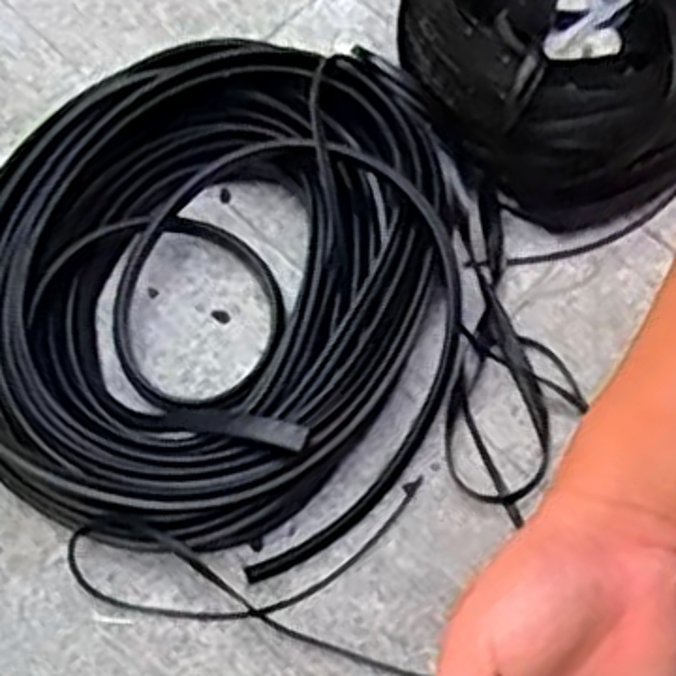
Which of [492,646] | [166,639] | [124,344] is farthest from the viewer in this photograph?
[124,344]

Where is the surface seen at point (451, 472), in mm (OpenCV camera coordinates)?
(115, 136, 1227)

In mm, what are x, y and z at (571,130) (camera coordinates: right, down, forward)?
(243, -214, 1278)

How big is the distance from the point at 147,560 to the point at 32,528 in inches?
5.06

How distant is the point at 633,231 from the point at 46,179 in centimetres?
64.7

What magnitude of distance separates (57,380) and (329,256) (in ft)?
1.046

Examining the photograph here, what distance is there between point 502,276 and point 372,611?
382 millimetres

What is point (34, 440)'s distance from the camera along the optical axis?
119.1cm

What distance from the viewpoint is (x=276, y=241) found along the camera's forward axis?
135.4 cm

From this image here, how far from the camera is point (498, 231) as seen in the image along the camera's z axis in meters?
1.312

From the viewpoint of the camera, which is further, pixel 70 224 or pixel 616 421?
pixel 70 224

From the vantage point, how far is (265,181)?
134.4 centimetres

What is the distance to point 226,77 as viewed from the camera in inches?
54.46

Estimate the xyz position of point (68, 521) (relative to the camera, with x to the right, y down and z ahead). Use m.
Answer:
(-0.264, 0.180, 1.200)

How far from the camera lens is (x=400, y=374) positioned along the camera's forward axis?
126.1 cm

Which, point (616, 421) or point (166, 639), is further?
point (166, 639)

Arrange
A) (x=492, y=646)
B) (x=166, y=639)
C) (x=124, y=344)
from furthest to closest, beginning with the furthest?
1. (x=124, y=344)
2. (x=166, y=639)
3. (x=492, y=646)

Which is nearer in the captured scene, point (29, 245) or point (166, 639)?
point (166, 639)

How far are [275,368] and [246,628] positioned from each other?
25.9 cm

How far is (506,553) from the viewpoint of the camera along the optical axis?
48.8 cm

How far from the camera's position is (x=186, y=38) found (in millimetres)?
1473

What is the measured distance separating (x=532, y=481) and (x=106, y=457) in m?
0.414

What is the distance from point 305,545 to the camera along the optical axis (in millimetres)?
1202
